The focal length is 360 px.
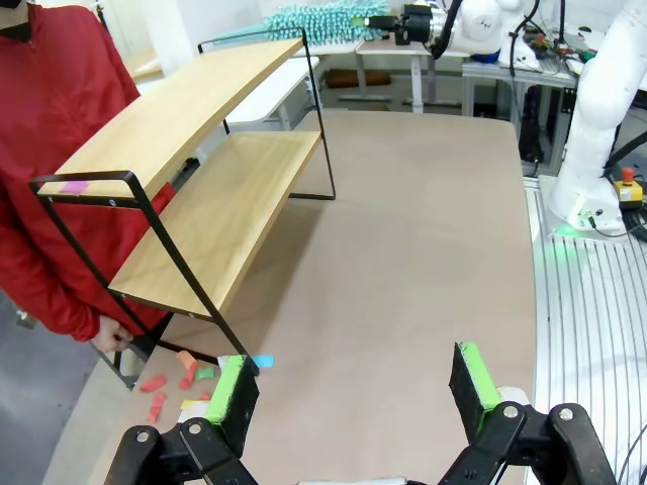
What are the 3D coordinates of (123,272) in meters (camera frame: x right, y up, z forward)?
(-0.304, -0.021, 0.475)

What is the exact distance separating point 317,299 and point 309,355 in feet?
0.332

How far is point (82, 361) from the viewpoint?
5.254 feet

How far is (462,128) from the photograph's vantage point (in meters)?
0.891

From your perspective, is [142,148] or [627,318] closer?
[142,148]

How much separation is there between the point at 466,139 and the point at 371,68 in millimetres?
2658

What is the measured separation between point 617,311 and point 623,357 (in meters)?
0.112

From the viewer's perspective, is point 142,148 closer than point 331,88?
Yes

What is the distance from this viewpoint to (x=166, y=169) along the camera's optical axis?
0.293 m

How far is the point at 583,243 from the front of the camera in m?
0.753

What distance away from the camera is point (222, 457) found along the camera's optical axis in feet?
0.268

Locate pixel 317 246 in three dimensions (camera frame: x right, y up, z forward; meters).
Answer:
(-0.026, 0.022, 0.677)

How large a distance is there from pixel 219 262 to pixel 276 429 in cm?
23.9

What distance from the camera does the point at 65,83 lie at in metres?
0.442

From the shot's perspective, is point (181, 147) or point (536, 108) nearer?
point (181, 147)

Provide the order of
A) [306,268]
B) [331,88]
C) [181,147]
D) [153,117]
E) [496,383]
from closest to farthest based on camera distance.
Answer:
[181,147], [153,117], [496,383], [306,268], [331,88]

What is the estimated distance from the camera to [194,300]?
42.0cm

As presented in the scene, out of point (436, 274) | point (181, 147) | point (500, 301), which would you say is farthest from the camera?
point (436, 274)

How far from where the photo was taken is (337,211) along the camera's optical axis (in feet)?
2.403

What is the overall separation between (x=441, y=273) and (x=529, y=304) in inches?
6.17

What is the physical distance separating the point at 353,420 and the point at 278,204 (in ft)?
1.046

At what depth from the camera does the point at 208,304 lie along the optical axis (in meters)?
0.381

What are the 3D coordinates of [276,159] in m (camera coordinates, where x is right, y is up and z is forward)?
(-0.094, 0.166, 0.598)
